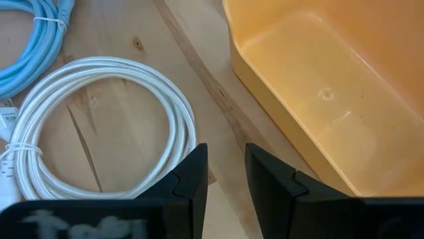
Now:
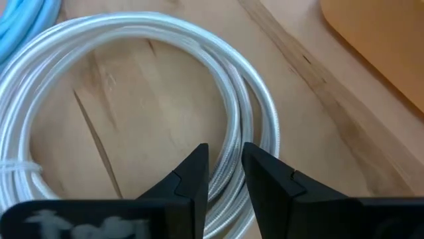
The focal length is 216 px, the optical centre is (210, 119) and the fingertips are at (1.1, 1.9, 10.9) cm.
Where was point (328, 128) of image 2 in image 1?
[230, 137]
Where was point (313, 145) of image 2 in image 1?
[221, 147]
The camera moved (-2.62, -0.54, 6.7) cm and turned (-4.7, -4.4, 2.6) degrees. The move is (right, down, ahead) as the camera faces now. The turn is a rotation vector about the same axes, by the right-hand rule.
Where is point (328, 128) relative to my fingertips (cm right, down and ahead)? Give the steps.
In image 1: (230, 137)
Lens distortion: small
With the camera's turn undone = (230, 137) rotated by (4.7, 4.4, -2.6) degrees = (247, 118)
Disparity in x = 247 - 328 = -81 px
Pixels from centre = 247 - 210 = 37 px
Depth = (focal length * move right - pixels from centre * move ahead) / disparity = (216 * (-2.62) - 37 * 6.7) / (-81) = (-565.92 - 247.9) / (-81) = -813.82 / (-81) = 10.0 cm
Right of the camera = (x - centre x) * depth / focal length = (328 - 210) * 10.0 / 216 = 5.5 cm
Down from the camera = (y - centre y) * depth / focal length = (128 - 119) * 10.0 / 216 = 0.4 cm
Offset = (right, down, depth) - fingertips = (5.5, 0.4, 10.0) - (1.1, 1.9, 10.9) = (4.4, -1.5, -0.9) cm
Between the fingers? maybe
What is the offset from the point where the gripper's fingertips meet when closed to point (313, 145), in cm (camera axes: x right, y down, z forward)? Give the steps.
In image 1: (221, 147)
Lens distortion: small
With the camera's turn undone = (221, 147) rotated by (4.7, 4.4, -2.6) degrees = (238, 128)
Disparity in x = 238 - 313 = -75 px
Pixels from centre = 238 - 210 = 28 px
Depth = (focal length * move right - pixels from centre * move ahead) / disparity = (216 * (-2.62) - 28 * 6.7) / (-75) = (-565.92 - 187.6) / (-75) = -753.52 / (-75) = 10.0 cm
Right of the camera = (x - centre x) * depth / focal length = (313 - 210) * 10.0 / 216 = 4.8 cm
Down from the camera = (y - centre y) * depth / focal length = (145 - 119) * 10.0 / 216 = 1.2 cm
Offset = (right, down, depth) - fingertips = (4.8, 1.2, 10.0) - (1.1, 1.9, 10.9) = (3.7, -0.7, -0.9) cm
Between the fingers? maybe
